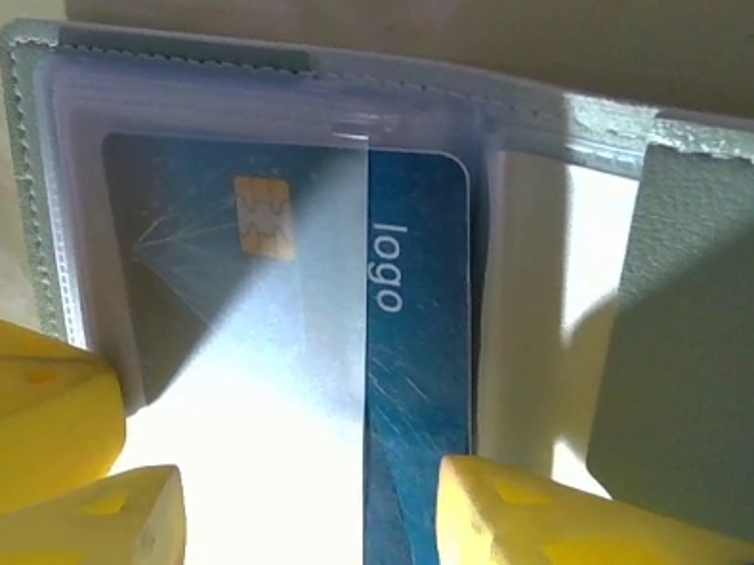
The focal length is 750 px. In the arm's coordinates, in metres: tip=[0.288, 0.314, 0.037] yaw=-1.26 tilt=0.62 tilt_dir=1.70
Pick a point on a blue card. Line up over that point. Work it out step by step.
Blue card: at (417, 380)
Going straight down, the gripper lands at: (374, 432)
Error right in the picture ≈ 0.006 m
Error up in the picture ≈ 0.010 m
Picture right, in the arm's axes = (cos(yaw), sin(yaw)) = (cos(-1.26), sin(-1.26)) = (0.306, -0.952)
Picture up, in the arm's axes = (-sin(yaw), cos(yaw)) = (0.952, 0.306)
Move = error right * picture right + error up * picture up = 0.006 * (0.306, -0.952) + 0.010 * (0.952, 0.306) = (0.011, -0.003) m
New position = tip + move = (0.288, 0.314) + (0.011, -0.003) = (0.299, 0.311) m
Distance to move = sqrt(0.011^2 + (-0.003)^2) = 0.011 m
Already lined up (within 0.02 m)? 0.011 < 0.02, so yes
